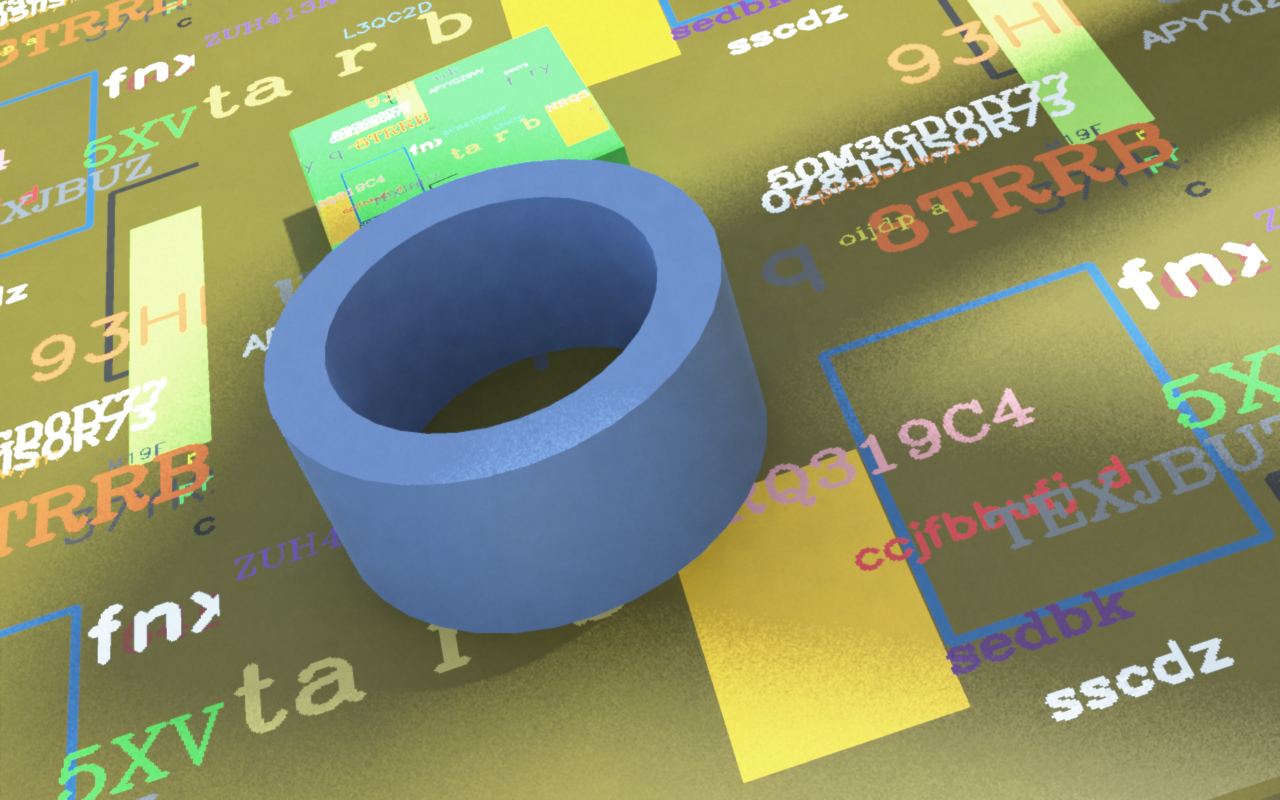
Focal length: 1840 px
Determine the distance from the point at 908,495 to the point at 214,181. [cm] Answer: 26.2 cm
What's the camera-distance offset of the point at 395,113 beyond the point at 1224,727 (cm)? Answer: 17.3 cm
At what distance from the camera does the point at 214,181 appear (cm)? Answer: 56.0 cm
Give the depth of the point at 645,384 relative to the camera. [cm] Answer: 37.3 cm
